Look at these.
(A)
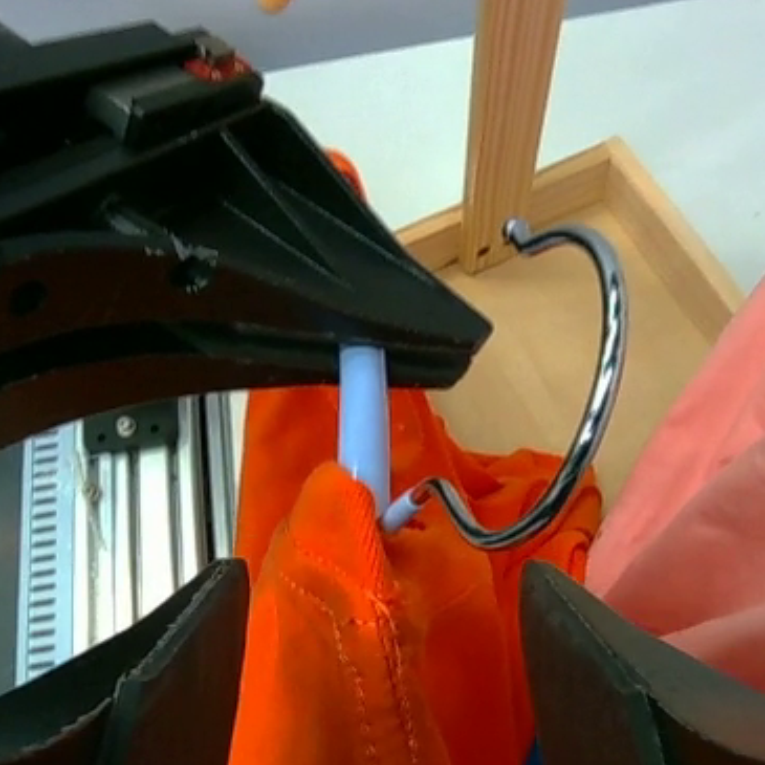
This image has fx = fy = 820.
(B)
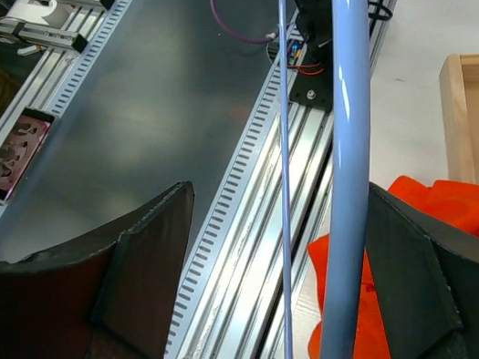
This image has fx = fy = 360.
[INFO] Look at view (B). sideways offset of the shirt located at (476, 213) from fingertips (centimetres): right: 20
